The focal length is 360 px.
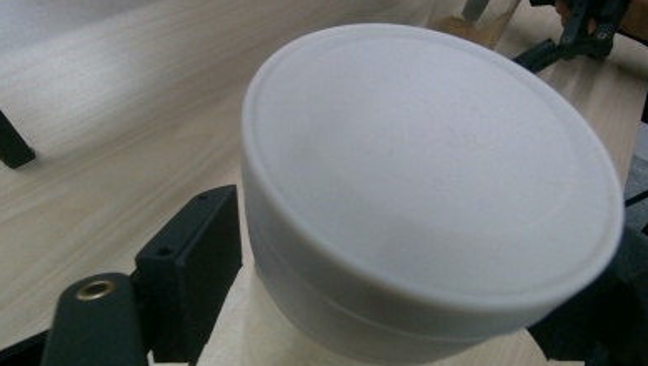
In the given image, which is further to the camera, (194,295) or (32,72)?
(32,72)

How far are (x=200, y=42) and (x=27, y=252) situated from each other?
201 millimetres

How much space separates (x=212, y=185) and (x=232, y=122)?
55mm

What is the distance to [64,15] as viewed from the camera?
0.959 ft

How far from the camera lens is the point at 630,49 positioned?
0.422 metres

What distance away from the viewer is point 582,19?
301 millimetres

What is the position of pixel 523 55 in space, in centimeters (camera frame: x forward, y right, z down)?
(31.4, 17.4, -11.1)

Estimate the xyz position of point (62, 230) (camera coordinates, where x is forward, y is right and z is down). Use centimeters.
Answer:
(18.0, -13.2, 2.4)

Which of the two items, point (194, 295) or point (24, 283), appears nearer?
point (194, 295)

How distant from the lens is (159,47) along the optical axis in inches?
11.26

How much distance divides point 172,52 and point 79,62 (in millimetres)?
65

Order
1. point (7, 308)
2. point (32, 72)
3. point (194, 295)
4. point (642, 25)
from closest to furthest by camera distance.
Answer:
point (194, 295)
point (7, 308)
point (32, 72)
point (642, 25)

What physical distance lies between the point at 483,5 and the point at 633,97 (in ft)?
0.679

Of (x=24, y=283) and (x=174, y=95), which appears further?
(x=174, y=95)

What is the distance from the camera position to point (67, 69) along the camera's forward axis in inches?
10.01

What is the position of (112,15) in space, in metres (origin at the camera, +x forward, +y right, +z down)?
(0.303, -0.178, -0.141)

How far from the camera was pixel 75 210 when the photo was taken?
18.8 centimetres

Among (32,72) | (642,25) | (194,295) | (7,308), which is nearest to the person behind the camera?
(194,295)

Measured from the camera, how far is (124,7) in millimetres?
314

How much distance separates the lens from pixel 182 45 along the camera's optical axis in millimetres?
292

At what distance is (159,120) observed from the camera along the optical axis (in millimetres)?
237

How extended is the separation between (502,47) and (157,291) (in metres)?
0.411

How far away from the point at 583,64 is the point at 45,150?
48.2 cm
